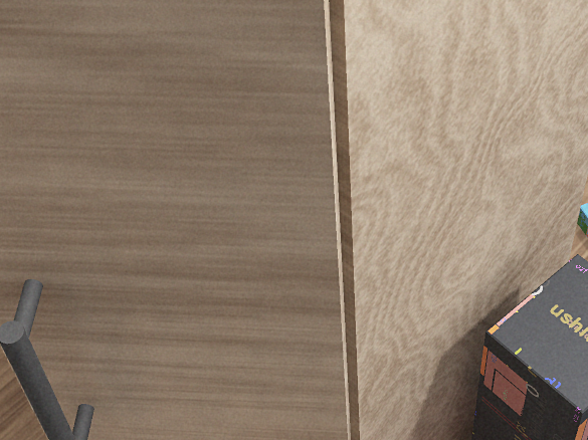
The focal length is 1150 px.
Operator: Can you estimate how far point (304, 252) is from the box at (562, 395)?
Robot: roughly 19.1cm
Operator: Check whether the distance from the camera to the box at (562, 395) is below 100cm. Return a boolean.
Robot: true
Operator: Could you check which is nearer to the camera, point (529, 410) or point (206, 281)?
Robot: point (206, 281)
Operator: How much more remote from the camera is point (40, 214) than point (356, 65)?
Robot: roughly 5.9cm
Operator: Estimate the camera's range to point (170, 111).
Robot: roughly 39.2cm
